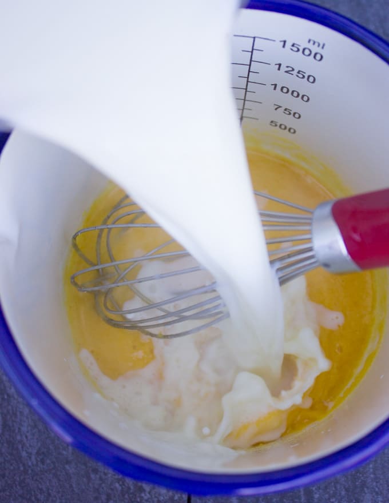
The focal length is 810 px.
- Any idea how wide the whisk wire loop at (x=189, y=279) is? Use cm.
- 7.7 centimetres
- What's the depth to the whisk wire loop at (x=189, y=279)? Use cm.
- 42.3 centimetres
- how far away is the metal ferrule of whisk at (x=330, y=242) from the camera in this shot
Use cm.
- 32.4 centimetres
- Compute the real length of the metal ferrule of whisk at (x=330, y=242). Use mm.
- 28 millimetres
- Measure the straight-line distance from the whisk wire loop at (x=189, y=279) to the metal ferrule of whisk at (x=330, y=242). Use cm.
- 11.6 centimetres
